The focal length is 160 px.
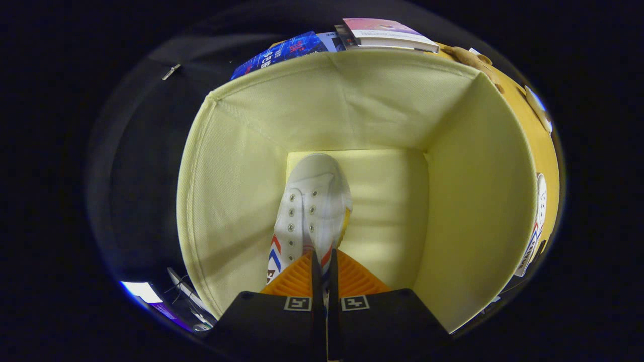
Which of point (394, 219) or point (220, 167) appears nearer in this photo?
point (220, 167)

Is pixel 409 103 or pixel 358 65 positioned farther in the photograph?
pixel 409 103

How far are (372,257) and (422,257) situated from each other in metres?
0.07

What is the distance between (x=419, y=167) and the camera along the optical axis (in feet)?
0.63

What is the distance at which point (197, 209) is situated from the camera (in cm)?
9.3

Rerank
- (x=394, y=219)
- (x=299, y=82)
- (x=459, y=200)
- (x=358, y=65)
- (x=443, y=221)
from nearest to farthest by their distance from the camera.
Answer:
(x=358, y=65)
(x=299, y=82)
(x=459, y=200)
(x=443, y=221)
(x=394, y=219)

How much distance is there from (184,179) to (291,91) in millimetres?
102

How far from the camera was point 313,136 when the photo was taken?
6.99 inches

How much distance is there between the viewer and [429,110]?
104 millimetres

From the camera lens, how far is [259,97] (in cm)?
10.0

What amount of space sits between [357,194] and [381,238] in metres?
0.07

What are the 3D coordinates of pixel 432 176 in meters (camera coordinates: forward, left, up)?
(0.177, -0.134, 0.016)

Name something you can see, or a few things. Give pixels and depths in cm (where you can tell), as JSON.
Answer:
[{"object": "pale yellow fabric storage box", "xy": [241, 166], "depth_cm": 13.9}, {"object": "brown plush toy", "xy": [468, 57]}, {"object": "white canvas shoe", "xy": [312, 206]}]

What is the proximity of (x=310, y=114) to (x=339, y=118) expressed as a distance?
0.089 ft

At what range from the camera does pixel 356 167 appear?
0.711 feet

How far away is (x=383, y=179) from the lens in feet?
0.68

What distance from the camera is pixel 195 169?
0.09 meters

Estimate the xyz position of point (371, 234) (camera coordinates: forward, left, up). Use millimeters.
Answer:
(208, -60, -73)
